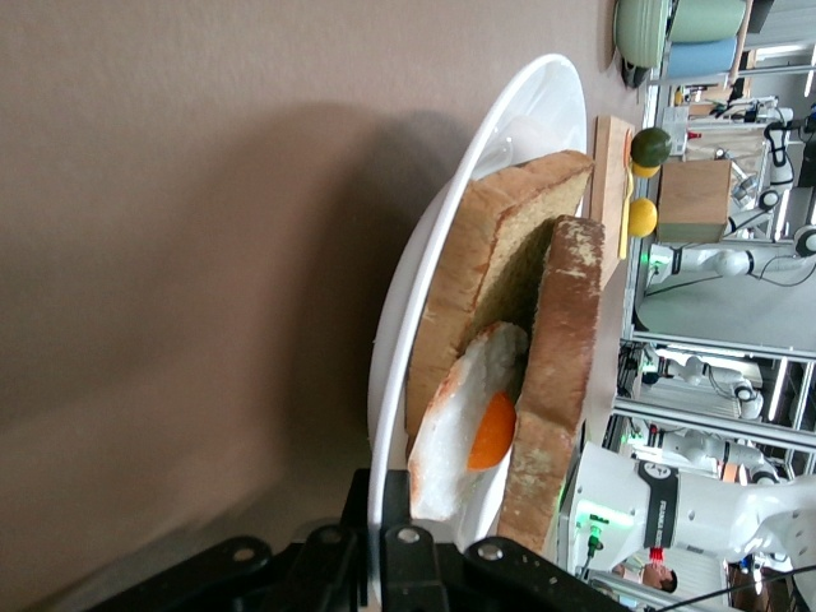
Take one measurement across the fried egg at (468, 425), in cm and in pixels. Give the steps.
Real size ≈ 8.0 cm
Edges: (435, 522), (504, 323)
Apparent size = √((504 - 435)² + (522 - 323)²) = 211 px
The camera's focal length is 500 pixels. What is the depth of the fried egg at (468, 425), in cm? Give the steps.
Distance from the camera = focal length · real size / apparent size = 500 · 8.0 / 211 = 19.0 cm
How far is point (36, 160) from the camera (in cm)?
8.4
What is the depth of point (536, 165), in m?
0.17
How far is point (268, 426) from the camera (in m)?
0.14
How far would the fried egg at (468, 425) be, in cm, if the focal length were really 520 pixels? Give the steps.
Distance from the camera = focal length · real size / apparent size = 520 · 8.0 / 211 = 19.7 cm
